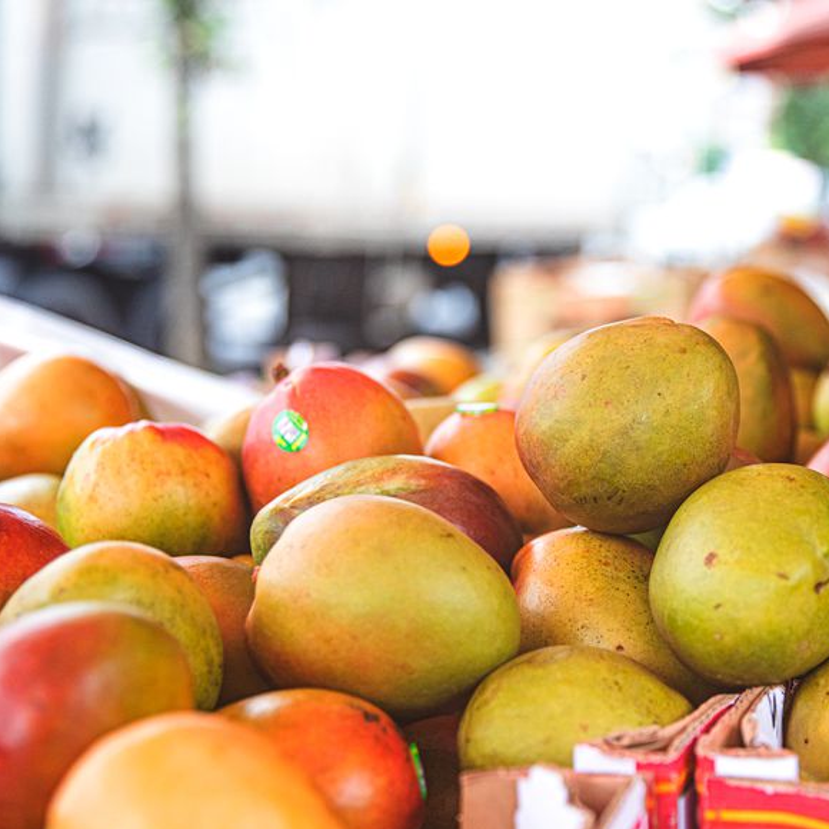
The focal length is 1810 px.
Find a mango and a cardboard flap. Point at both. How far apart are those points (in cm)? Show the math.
Mango: at (380, 606), depth ~ 72.9 cm
Cardboard flap: at (649, 742), depth ~ 70.7 cm
Gap across the image ~ 11.9 cm
Depth gap = 72.9 - 70.7 = 2.2 cm
Total distance = sqrt(gap across the image**2 + depth gap**2) = sqrt(11.9**2 + 2.2**2) = 12.1 cm
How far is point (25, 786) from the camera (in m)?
0.62
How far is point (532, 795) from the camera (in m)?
0.67
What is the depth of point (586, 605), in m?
0.81
